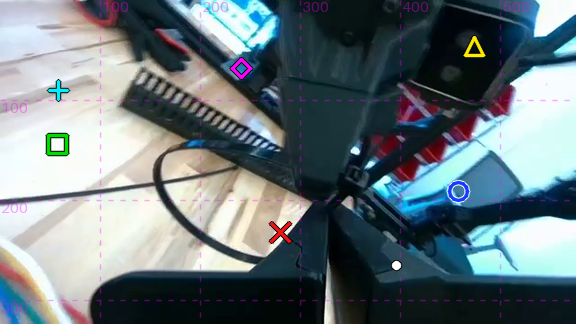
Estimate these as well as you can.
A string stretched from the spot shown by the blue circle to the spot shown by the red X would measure 172.4 cm.
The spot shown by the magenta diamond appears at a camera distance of 67.7 cm.
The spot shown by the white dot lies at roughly 6.0 cm from the camera.
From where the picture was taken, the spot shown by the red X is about 47.4 cm away.
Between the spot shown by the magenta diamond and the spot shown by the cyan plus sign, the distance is 38.9 cm.
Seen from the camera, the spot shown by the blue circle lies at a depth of 182.2 cm.
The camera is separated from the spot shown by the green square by 31.1 cm.
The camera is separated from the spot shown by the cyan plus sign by 35.4 cm.
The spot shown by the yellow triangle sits 14.2 cm from the camera.
